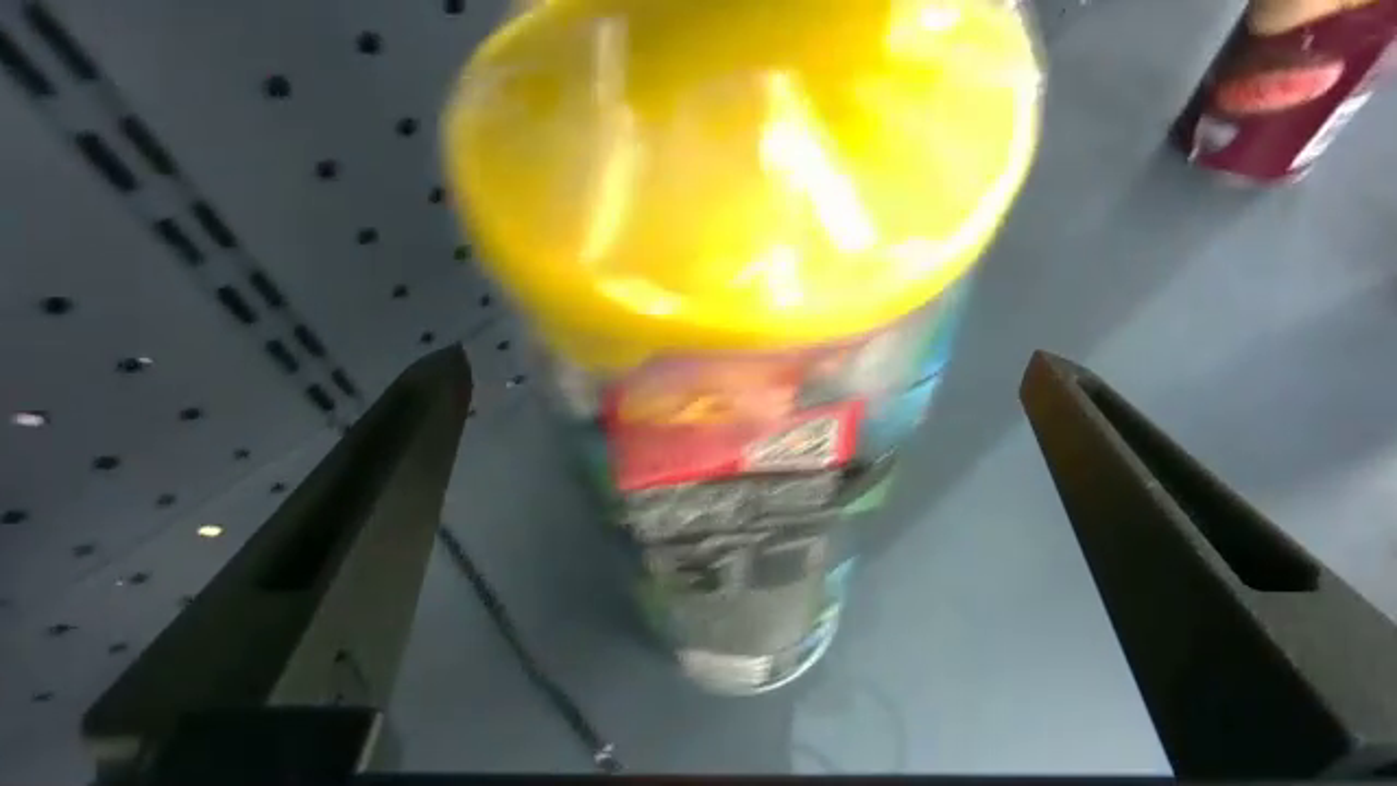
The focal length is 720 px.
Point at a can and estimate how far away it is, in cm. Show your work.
Position in the image: (1306, 55)
Opposite edges: (1229, 40), (1353, 119)
Apparent span = sqrt((1353 - 1229)**2 + (119 - 40)**2) = 147 px
Physical span ~ 6.6 cm
Depth = focal length * physical span / apparent span = 720 * 6.6 / 147 = 32.3 cm
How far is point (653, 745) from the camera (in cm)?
23.8
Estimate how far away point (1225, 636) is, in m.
0.08
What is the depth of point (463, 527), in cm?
28.6
